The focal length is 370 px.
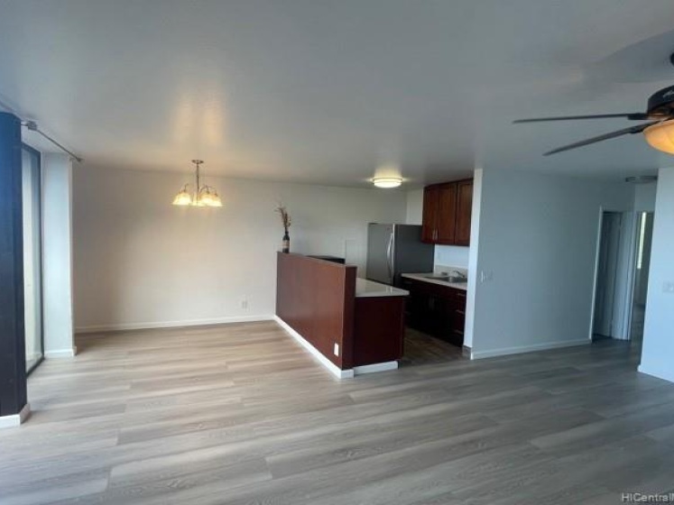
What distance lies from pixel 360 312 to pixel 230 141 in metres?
2.18

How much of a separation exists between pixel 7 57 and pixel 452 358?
470cm

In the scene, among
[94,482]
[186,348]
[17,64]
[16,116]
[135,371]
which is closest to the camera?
[17,64]

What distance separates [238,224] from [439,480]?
14.6 feet

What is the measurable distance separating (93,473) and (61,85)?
2.32 m

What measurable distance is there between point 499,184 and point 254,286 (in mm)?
3833

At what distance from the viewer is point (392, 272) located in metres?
5.95

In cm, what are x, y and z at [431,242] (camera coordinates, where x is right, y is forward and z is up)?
(149, 581, 16)

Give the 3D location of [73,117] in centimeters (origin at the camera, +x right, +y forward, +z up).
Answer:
(-197, 268, 101)

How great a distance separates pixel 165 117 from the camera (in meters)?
2.62

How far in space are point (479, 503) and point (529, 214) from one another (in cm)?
366

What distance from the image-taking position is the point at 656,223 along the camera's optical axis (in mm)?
4255

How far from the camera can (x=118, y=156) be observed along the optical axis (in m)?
4.13

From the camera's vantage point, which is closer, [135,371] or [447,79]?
[447,79]

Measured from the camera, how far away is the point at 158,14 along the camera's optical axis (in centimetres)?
135

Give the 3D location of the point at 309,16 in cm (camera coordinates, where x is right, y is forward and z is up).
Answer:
(-11, 136, 88)

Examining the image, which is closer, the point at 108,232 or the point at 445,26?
the point at 445,26

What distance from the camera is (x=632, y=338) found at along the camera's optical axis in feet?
18.7

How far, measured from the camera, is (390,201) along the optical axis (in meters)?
6.75

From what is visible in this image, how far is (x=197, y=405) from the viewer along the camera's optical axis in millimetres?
3112

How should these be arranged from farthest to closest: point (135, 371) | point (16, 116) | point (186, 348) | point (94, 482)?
point (186, 348), point (135, 371), point (16, 116), point (94, 482)

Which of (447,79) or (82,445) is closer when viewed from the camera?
(447,79)

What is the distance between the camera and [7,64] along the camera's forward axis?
179 centimetres
